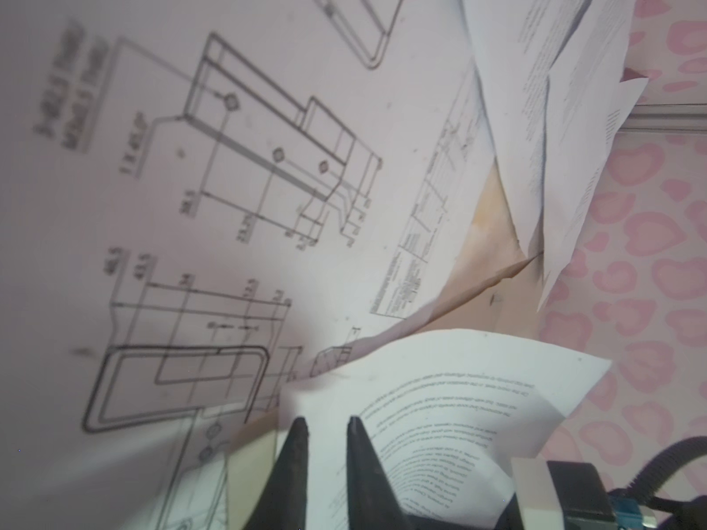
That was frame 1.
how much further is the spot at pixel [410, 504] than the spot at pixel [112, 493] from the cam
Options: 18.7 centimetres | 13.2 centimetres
18.7 centimetres
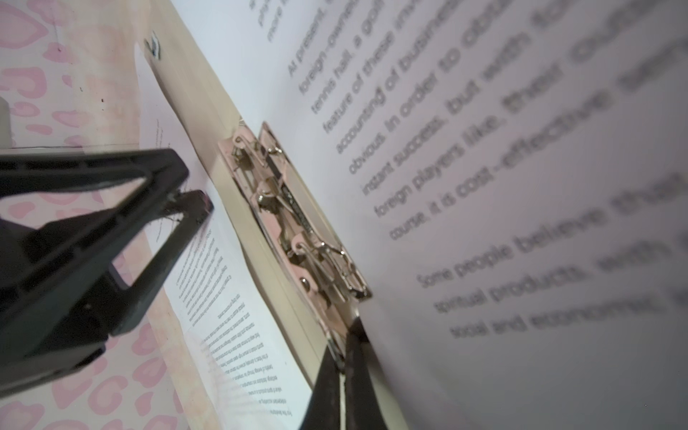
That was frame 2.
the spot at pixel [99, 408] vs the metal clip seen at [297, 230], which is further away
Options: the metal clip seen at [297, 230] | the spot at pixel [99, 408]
the spot at pixel [99, 408]
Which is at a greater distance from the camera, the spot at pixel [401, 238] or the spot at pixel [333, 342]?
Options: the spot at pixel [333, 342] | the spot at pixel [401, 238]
the spot at pixel [333, 342]
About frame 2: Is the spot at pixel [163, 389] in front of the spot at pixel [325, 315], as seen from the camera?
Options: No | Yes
No
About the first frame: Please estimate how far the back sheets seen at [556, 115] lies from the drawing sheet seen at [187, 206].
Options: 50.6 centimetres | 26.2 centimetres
26.2 centimetres
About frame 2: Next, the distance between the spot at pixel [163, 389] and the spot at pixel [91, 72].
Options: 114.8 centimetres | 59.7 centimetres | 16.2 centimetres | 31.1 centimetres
59.7 centimetres
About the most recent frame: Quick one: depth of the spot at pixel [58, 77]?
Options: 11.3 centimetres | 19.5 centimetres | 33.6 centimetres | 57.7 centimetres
33.6 centimetres
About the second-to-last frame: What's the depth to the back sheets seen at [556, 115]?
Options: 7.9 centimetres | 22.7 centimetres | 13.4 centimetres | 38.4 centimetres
22.7 centimetres
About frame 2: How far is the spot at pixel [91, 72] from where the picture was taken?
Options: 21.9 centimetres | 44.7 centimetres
21.9 centimetres
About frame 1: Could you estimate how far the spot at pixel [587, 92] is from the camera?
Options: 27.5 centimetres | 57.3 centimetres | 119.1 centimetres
27.5 centimetres
